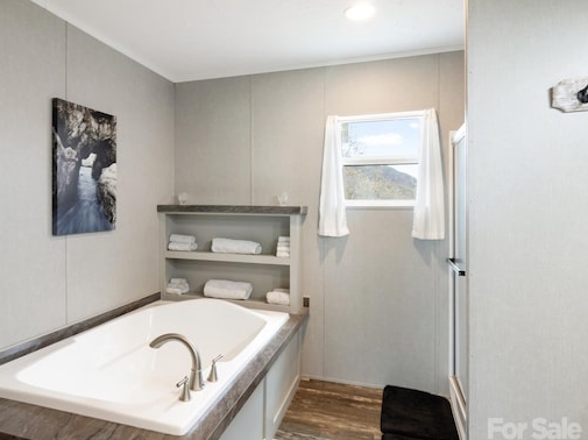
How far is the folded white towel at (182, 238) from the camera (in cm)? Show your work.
Edge pixels: (169, 237), (196, 239)
Physical size ~ 23.9 cm
Size in pixels = sqrt((196 - 169)**2 + (239 - 237)**2) = 27 px
Focal length ~ 400 px
Distance from the camera = focal length * physical size / size in pixels = 400 * 23.9 / 27 = 354.1 cm
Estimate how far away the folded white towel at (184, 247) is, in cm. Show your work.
Edge pixels: (167, 246), (197, 247)
Physical size ~ 26.6 cm
Size in pixels = sqrt((197 - 167)**2 + (247 - 246)**2) = 30 px
Distance from the camera = focal length * physical size / size in pixels = 400 * 26.6 / 30 = 354.7 cm
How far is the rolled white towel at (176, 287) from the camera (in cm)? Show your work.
Edge pixels: (166, 287), (189, 287)
Physical size ~ 20.7 cm
Size in pixels = 189 - 166 = 23 px
Distance from the camera = focal length * physical size / size in pixels = 400 * 20.7 / 23 = 360.0 cm
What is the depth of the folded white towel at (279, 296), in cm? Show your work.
Edge pixels: (265, 296), (289, 296)
Physical size ~ 19.2 cm
Size in pixels = 289 - 265 = 24 px
Distance from the camera = focal length * physical size / size in pixels = 400 * 19.2 / 24 = 320.0 cm
